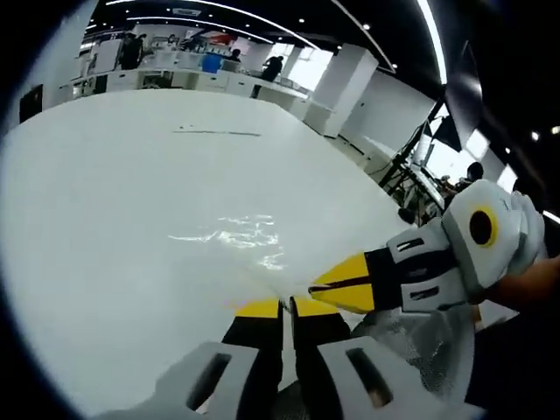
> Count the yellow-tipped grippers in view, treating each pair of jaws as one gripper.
There are two yellow-tipped grippers.
> How far away does point (409,234) sit from the point where this was shot?
13.5 centimetres.
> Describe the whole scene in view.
A wide-angle view looks across a large, glossy white surface in a bright indoor workspace. Grey gripper jaws with black and yellow tips reach in from the bottom, and a second similar gripper comes in from the right. In the background there are white counters, people, a square pillar and long ceiling lights.
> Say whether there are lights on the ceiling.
Yes, there are lights on the ceiling.
> Work out how far point (285,263) is from the camera's viewpoint.
27.5 centimetres.
> Find the depth of the thin dark strip at (218,132).
51.4 centimetres.
> State how much farther from the camera point (291,71) is than point (264,138).
374.3 centimetres.
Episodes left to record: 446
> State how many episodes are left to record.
446 episodes
